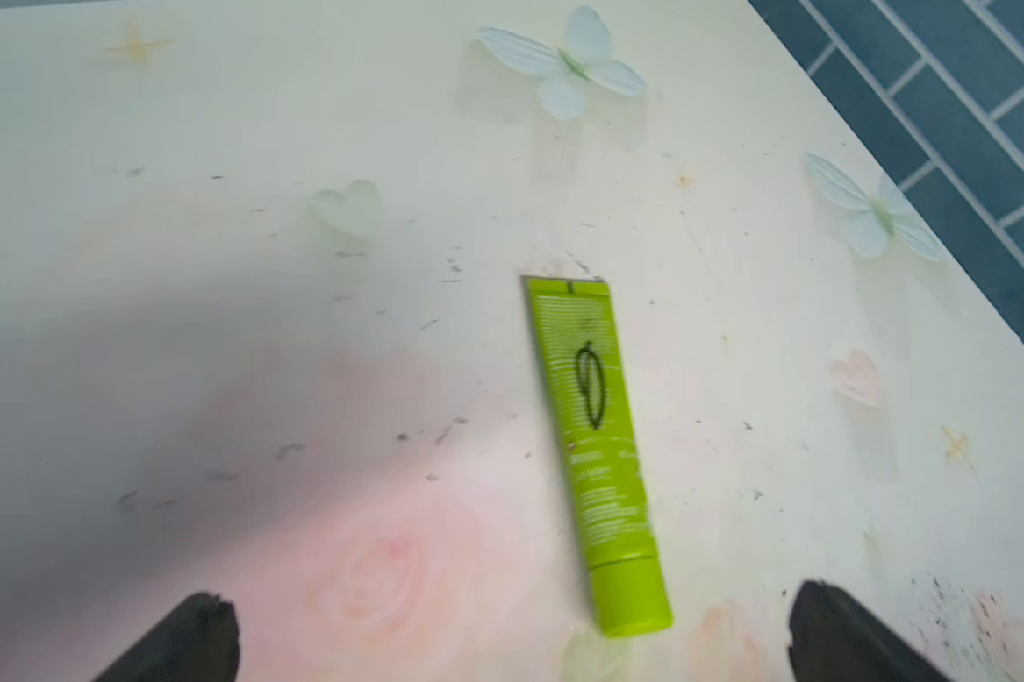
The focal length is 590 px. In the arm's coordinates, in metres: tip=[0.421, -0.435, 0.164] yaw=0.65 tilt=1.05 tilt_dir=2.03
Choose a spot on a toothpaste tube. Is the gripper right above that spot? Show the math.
Toothpaste tube: at (591, 456)
Spot straight below the gripper: (389, 622)
Offset right in the image ≈ 0.077 m
Offset up in the image ≈ 0.056 m
Image right, in the arm's axes = (cos(yaw), sin(yaw)) = (cos(0.65), sin(0.65)) = (0.796, 0.605)
Image up, in the arm's axes = (-sin(yaw), cos(yaw)) = (-0.605, 0.796)
Move = offset right * image right + offset up * image up = 0.077 * (0.796, 0.605) + 0.056 * (-0.605, 0.796) = (0.027, 0.091) m
Goal = tip + move = (0.421, -0.435) + (0.027, 0.091) = (0.448, -0.344) m
Distance to move = sqrt(0.027^2 + 0.091^2) = 0.095 m
Lined up (within 0.02 m)? 0.095 >= 0.02, so no
